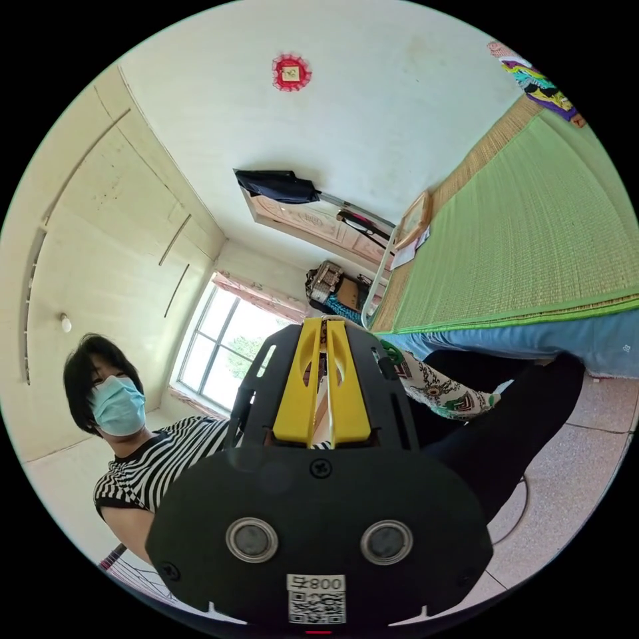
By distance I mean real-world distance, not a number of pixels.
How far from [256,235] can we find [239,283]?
960 mm

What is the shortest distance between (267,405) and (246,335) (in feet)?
12.246

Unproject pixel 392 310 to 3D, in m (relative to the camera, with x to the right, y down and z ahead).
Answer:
(0.439, -0.083, 1.100)

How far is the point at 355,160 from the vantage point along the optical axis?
3.321 feet

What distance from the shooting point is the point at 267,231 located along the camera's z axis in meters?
2.591

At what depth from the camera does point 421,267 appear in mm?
903

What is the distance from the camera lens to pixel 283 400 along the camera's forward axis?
70 mm

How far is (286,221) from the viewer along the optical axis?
2286 millimetres

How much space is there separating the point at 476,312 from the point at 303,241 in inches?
96.11

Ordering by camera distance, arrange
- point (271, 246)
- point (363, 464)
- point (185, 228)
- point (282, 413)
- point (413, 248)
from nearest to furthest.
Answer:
point (363, 464)
point (282, 413)
point (413, 248)
point (185, 228)
point (271, 246)

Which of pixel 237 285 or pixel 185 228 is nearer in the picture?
pixel 185 228

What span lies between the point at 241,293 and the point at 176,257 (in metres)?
1.356

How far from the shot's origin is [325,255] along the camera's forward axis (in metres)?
2.640

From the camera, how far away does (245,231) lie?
280.0cm

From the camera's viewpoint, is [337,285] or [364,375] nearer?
[364,375]

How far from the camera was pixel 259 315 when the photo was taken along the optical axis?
3.512m

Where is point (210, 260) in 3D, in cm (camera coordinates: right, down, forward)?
(-218.0, -124.4, 316.7)

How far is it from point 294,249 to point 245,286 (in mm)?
1163

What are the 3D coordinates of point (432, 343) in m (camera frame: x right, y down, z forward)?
(0.430, 0.074, 0.639)

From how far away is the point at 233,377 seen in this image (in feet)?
11.381

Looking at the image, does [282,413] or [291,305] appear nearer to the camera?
[282,413]

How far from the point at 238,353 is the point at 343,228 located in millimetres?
2972

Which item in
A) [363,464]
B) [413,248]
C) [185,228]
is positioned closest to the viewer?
[363,464]
